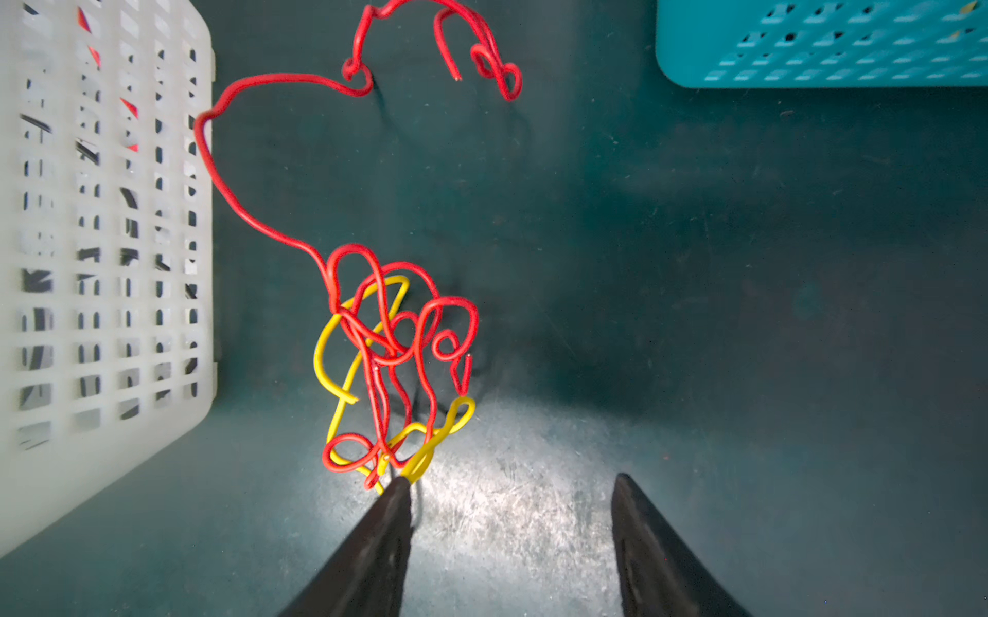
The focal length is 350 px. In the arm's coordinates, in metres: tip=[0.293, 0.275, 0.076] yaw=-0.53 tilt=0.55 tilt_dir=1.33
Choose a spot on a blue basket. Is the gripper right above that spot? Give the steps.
Blue basket: at (725, 43)
Where the gripper would land: (531, 427)
Error right in the picture ≈ 0.067 m
Error up in the picture ≈ 0.125 m
Picture right, in the arm's axes = (cos(yaw), sin(yaw)) = (cos(-0.53), sin(-0.53)) = (0.863, -0.506)
Picture up, in the arm's axes = (-sin(yaw), cos(yaw)) = (0.506, 0.863)
Move = error right · picture right + error up · picture up = 0.067 · (0.863, -0.506) + 0.125 · (0.506, 0.863) = (0.121, 0.074) m
Goal = tip + move = (0.293, 0.275) + (0.121, 0.074) = (0.414, 0.349) m
Length of the move = √(0.121² + 0.074²) = 0.142 m
Lined up (within 0.02 m)? 0.142 ≥ 0.02, so no
